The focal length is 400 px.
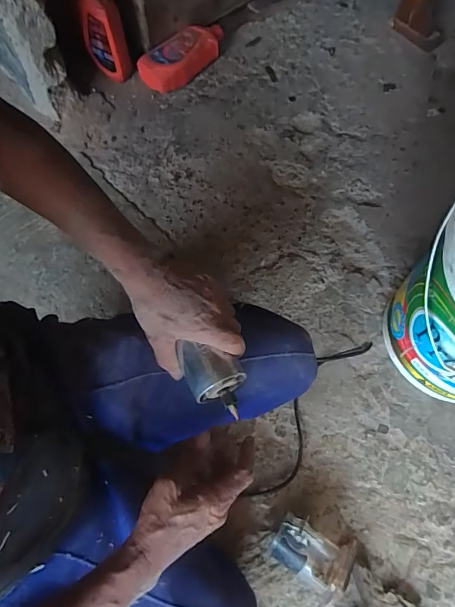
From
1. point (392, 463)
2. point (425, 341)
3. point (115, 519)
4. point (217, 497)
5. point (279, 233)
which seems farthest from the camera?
point (279, 233)

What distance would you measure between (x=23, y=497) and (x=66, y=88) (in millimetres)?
919

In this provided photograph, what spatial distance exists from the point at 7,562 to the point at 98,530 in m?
0.101

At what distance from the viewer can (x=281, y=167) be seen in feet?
3.110

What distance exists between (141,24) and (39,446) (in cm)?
98.9

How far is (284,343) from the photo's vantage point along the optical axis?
0.525 metres

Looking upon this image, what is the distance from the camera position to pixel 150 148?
961 millimetres

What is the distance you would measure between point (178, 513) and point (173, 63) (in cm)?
97.6

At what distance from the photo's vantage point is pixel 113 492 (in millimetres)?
462

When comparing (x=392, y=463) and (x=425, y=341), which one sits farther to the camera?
(x=392, y=463)

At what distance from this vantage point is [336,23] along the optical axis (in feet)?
3.674

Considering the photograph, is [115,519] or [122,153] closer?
[115,519]

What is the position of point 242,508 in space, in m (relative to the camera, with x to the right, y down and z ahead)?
(0.026, 0.352, 0.685)

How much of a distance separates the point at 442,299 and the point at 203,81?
0.818 m

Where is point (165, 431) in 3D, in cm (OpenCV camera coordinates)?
(-7.9, 16.3, 51.0)

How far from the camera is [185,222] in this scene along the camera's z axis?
88.6 cm

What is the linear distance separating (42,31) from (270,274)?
0.657 meters

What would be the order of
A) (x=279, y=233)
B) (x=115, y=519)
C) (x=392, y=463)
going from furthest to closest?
1. (x=279, y=233)
2. (x=392, y=463)
3. (x=115, y=519)

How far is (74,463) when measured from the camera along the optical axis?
1.362 feet

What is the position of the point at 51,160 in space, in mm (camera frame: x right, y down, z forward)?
(-174, -142, 395)

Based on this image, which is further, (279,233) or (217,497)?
(279,233)

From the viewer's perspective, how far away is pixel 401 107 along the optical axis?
3.327ft

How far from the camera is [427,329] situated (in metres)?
0.617
